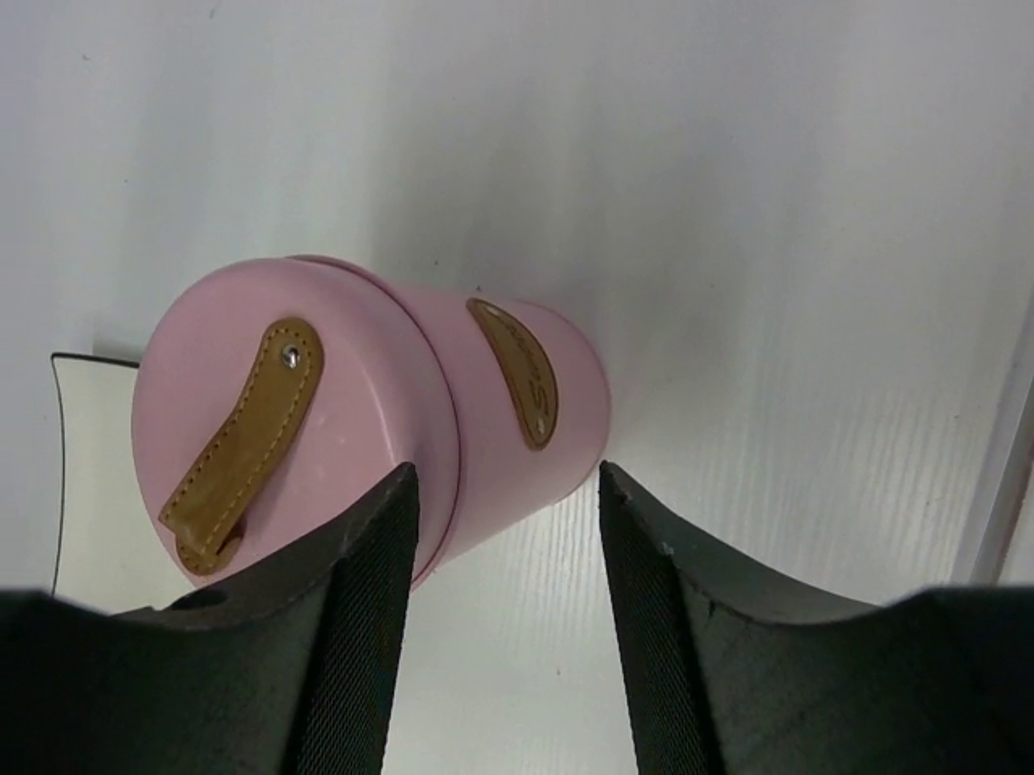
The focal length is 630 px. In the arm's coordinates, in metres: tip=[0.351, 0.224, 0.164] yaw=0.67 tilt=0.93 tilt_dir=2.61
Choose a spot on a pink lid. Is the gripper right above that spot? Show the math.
Pink lid: pixel (382, 412)
Where the gripper would land: (654, 427)
Gap right in the picture ≈ -0.026 m
Gap up in the picture ≈ 0.015 m
Picture right, in the arm's axes = (cos(yaw), sin(yaw)) = (cos(0.67), sin(0.67)) = (0.784, 0.621)
Picture up, in the arm's axes = (-sin(yaw), cos(yaw)) = (-0.621, 0.784)
Move = gap right × picture right + gap up × picture up = -0.026 × (0.784, 0.621) + 0.015 × (-0.621, 0.784) = (-0.030, -0.004) m
New position = tip + move = (0.351, 0.224) + (-0.030, -0.004) = (0.321, 0.220) m
Distance to move = √((-0.030)² + (-0.004)²) = 0.030 m
Lined up (within 0.02 m)? 0.030 ≥ 0.02, so no
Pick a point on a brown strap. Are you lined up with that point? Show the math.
Brown strap: pixel (246, 451)
Where the gripper would land: (654, 427)
Gap right in the picture ≈ -0.067 m
Gap up in the picture ≈ 0.005 m (measured parallel to the ground, though from here the point appears below the landing spot)
Picture right, in the arm's axes = (cos(yaw), sin(yaw)) = (cos(0.67), sin(0.67)) = (0.784, 0.621)
Picture up, in the arm's axes = (-sin(yaw), cos(yaw)) = (-0.621, 0.784)
Move = gap right × picture right + gap up × picture up = -0.067 × (0.784, 0.621) + 0.005 × (-0.621, 0.784) = (-0.056, -0.038) m
New position = tip + move = (0.351, 0.224) + (-0.056, -0.038) = (0.295, 0.186) m
Distance to move = √((-0.056)² + (-0.038)²) = 0.068 m
Lined up (within 0.02 m)? 0.068 ≥ 0.02, so no
